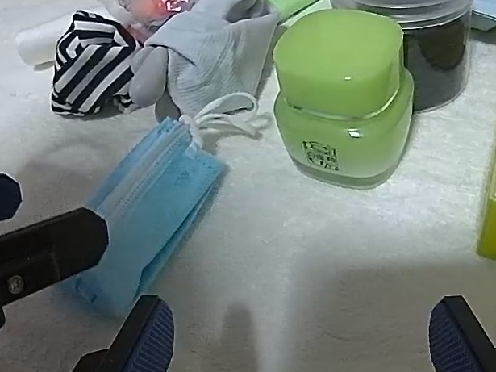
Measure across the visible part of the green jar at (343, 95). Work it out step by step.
Real size ≈ 7.3 cm
Opposite edges: (343, 9), (343, 186)
Apparent size = 186 − 9 = 177 px
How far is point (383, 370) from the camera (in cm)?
15.6
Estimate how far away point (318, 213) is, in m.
0.204
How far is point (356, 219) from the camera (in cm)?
20.0
